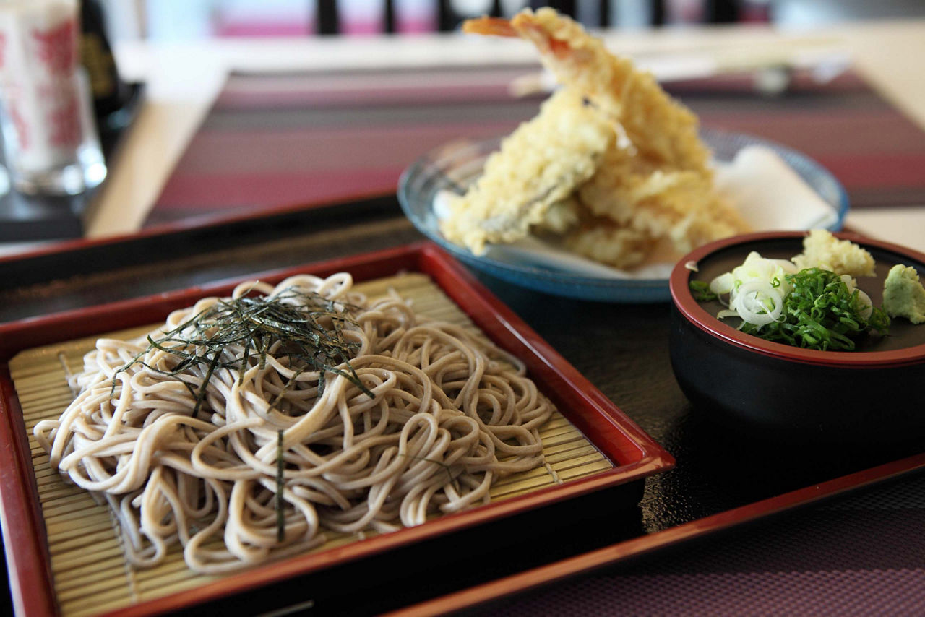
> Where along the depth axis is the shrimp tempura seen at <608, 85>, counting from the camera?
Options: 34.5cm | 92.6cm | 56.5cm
56.5cm
